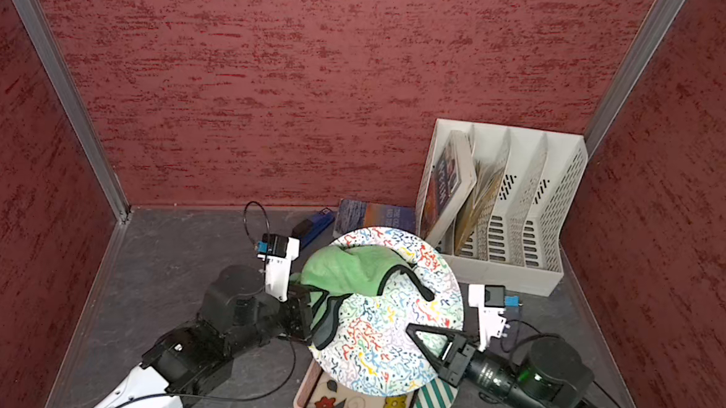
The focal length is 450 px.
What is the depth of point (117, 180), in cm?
119.3
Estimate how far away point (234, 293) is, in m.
0.514
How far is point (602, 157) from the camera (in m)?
1.053
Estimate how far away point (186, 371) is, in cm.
50.2
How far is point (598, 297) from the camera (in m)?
1.071
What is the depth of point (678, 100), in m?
0.837
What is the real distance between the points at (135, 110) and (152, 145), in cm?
9.8
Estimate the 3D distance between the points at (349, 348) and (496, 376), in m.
0.216
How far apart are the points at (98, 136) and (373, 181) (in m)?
0.697
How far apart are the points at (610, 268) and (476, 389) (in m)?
0.650
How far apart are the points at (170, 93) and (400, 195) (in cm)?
63.4
